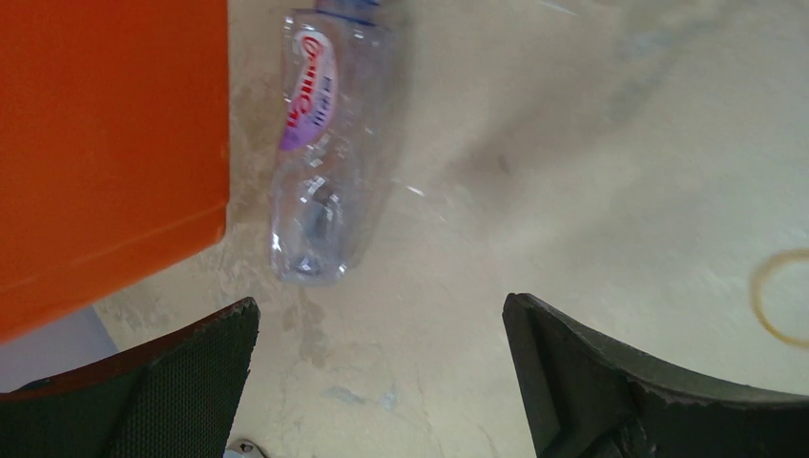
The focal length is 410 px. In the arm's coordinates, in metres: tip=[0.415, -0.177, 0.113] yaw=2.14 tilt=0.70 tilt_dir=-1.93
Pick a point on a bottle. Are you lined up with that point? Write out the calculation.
Bottle: at (335, 42)
Going straight down, the gripper lands at: (470, 233)
Error right in the image ~ -0.062 m
Error up in the image ~ 0.096 m
Image right, in the arm's axes = (cos(yaw), sin(yaw)) = (cos(2.14), sin(2.14)) = (-0.539, 0.842)
Image up, in the arm's axes = (-sin(yaw), cos(yaw)) = (-0.842, -0.539)
Move = error right * image right + error up * image up = -0.062 * (-0.539, 0.842) + 0.096 * (-0.842, -0.539) = (-0.047, -0.104) m
Goal = tip + move = (0.415, -0.177) + (-0.047, -0.104) = (0.368, -0.281) m
Distance to move = sqrt((-0.047)**2 + (-0.104)**2) = 0.114 m
Lined up (within 0.02 m)? 0.114 >= 0.02, so no
